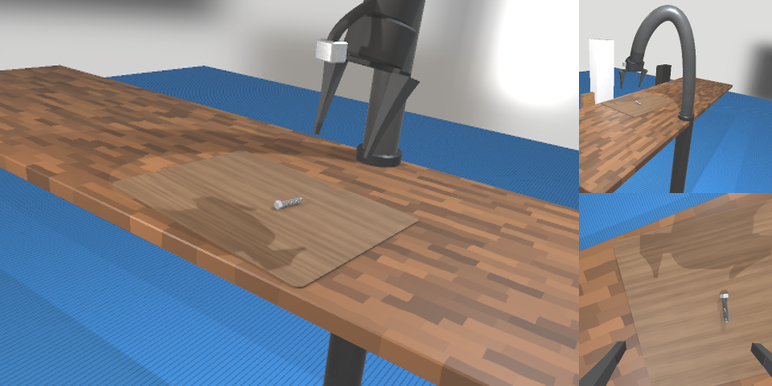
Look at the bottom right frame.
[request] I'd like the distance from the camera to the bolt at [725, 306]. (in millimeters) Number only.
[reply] 214
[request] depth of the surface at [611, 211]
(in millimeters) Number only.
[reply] 1174
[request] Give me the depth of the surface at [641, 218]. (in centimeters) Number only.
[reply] 116.6
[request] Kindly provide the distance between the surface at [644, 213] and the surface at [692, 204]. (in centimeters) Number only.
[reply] 40.6
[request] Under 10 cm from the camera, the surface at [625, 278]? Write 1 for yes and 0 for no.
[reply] 0
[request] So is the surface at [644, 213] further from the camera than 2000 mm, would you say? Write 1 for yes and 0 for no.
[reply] 0
